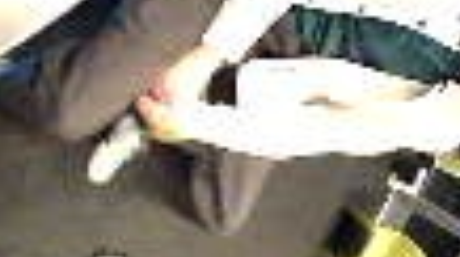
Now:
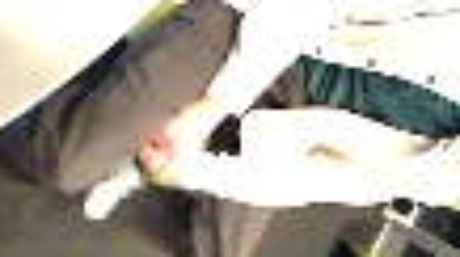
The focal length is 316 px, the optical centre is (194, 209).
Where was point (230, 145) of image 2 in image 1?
[227, 94]
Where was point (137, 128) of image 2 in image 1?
[136, 75]
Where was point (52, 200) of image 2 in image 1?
[56, 163]
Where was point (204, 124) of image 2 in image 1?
[201, 72]
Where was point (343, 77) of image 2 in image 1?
[336, 26]
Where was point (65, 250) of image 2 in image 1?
[69, 216]
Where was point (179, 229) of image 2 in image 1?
[180, 189]
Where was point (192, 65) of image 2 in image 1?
[187, 15]
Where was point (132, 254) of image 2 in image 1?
[135, 220]
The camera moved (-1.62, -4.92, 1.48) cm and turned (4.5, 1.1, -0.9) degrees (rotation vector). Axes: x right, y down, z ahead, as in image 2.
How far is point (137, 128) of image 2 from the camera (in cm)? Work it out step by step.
Match in image 1: (136, 75)
Lens distortion: too large to triangulate
Depth by eye: about 47.0 cm
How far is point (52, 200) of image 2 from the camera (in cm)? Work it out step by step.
Match in image 1: (56, 163)
Lens distortion: too large to triangulate
Depth by eye: about 104.3 cm
